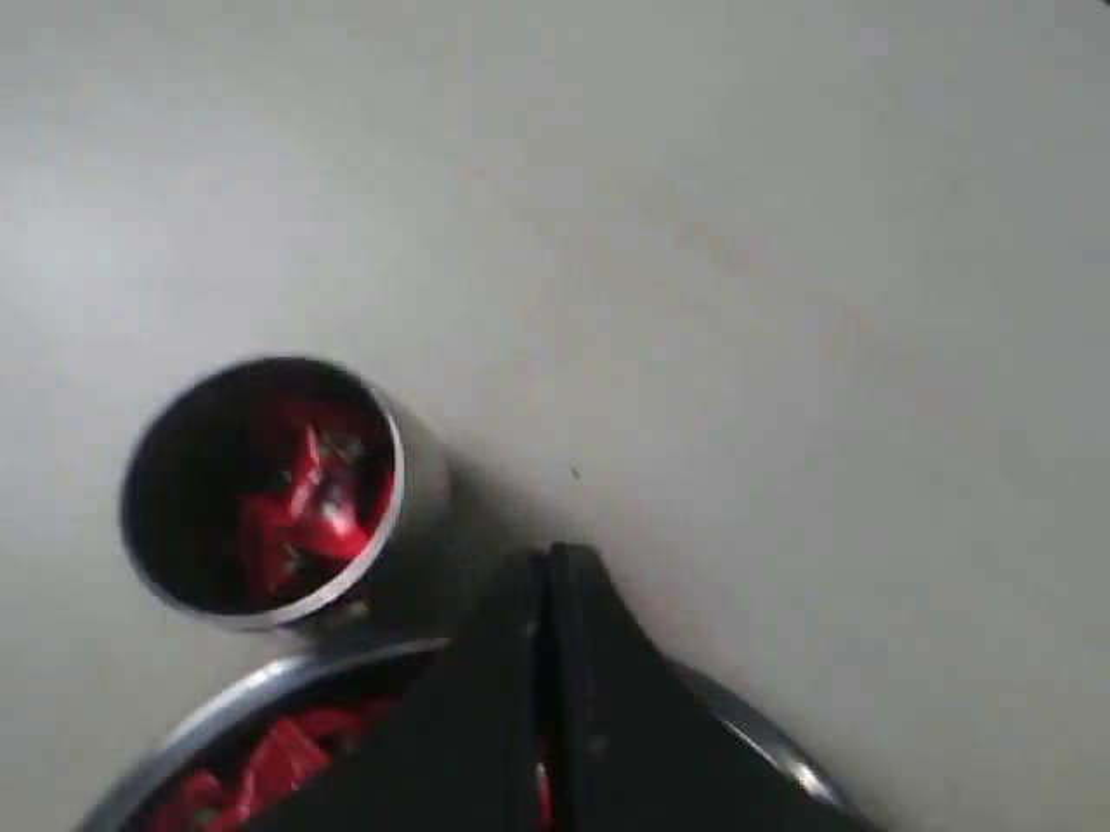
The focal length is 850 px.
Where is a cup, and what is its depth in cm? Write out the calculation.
Location: (415, 501)
Edge pixels: (276, 630), (322, 362)
Size in the image = sqrt((322 - 276)^2 + (630 - 362)^2) = 272 px
Physical size: about 6.4 cm
Depth = focal length * physical size / size in the image = 850 * 6.4 / 272 = 20.0 cm
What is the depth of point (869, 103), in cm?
30.7
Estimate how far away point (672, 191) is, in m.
0.30
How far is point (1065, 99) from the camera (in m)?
0.30
